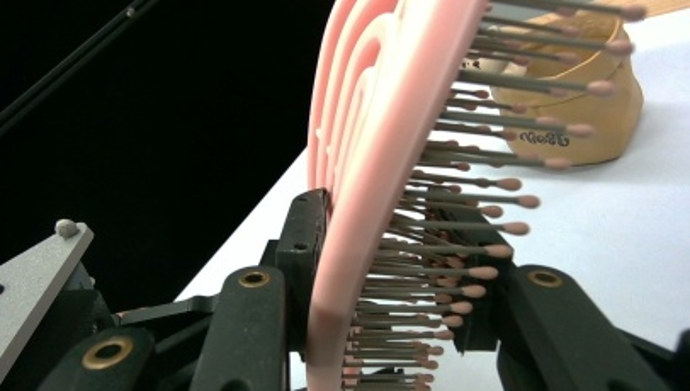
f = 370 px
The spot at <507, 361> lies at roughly seventy-two millimetres from the camera.
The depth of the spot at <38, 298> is one hundred nine millimetres.
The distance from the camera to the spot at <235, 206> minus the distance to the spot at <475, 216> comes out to one thousand two hundred twenty-eight millimetres.
